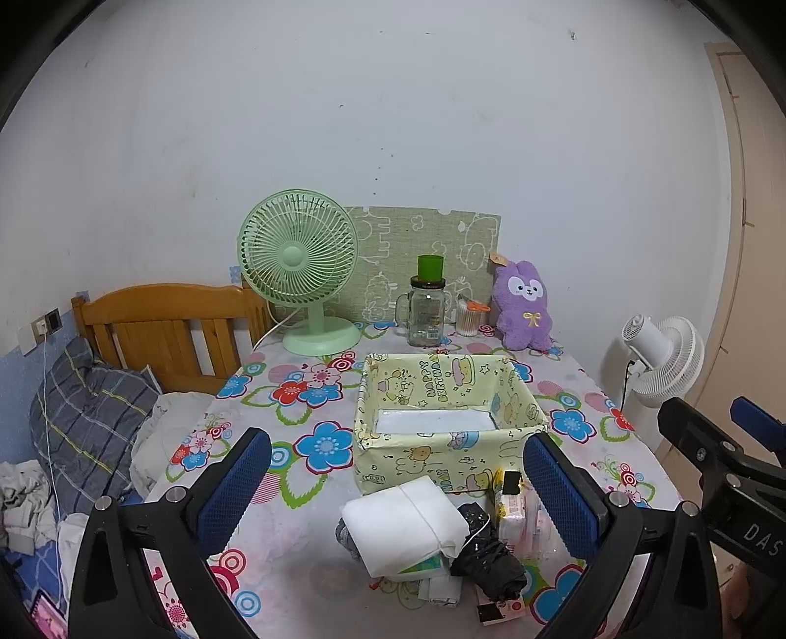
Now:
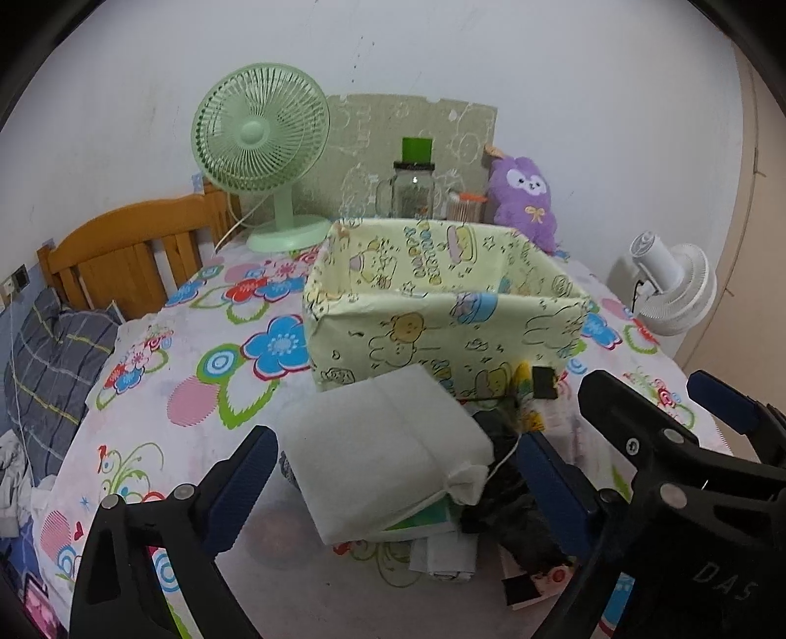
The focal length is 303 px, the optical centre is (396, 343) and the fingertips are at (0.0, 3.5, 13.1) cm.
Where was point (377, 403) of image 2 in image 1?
[402, 501]
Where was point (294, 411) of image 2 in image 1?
[353, 506]
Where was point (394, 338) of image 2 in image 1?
[412, 458]
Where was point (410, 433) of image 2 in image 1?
[421, 518]
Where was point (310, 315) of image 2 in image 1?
[360, 446]
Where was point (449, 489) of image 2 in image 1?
[442, 549]
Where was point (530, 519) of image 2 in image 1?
[492, 569]
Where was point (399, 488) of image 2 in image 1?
[414, 548]
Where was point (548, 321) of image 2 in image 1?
[516, 443]
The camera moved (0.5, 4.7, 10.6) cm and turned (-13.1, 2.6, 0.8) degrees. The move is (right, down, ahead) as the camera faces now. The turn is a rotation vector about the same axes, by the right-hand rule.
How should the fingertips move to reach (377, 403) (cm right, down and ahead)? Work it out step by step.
In image 1: (402, 501)
Lens distortion: too large to triangulate
Depth ≈ 14.4 cm
Right of the camera = (x − centre x) × depth ÷ focal length = (377 − 396) × 14.4 ÷ 303 = -0.9 cm
Down from the camera = (y − centre y) × depth ÷ focal length = (403 − 343) × 14.4 ÷ 303 = 2.9 cm
From the fingertips = (right, down, depth) − fingertips = (-0.9, 2.9, 14.4) − (0.0, 3.5, 13.1) = (-0.9, -0.6, 1.3) cm
Between the fingers? maybe
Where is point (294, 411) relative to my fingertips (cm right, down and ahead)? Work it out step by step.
In image 1: (353, 506)
Lens distortion: large, but it has little effect on this depth
With the camera's turn undone = (353, 506) rotated by (13.1, -2.6, -0.8) degrees = (345, 427)
Parallax in x = 345 − 294 = 51 px
Pixels from centre = 345 − 396 = -51 px
Depth = (focal length × move right − pixels from centre × move ahead) ÷ parallax = (303 × 0.5 − (-51) × 10.6) ÷ 51 = (151.5 − (-540.6)) ÷ 51 = 692.1 ÷ 51 = 13.6 cm
Right of the camera ≈ -4.8 cm
Down from the camera ≈ 3.2 cm
From the fingertips = (right, down, depth) − fingertips = (-4.8, 3.2, 13.6) − (0.0, 3.5, 13.1) = (-4.8, -0.3, 0.5) cm
Between the fingers? maybe
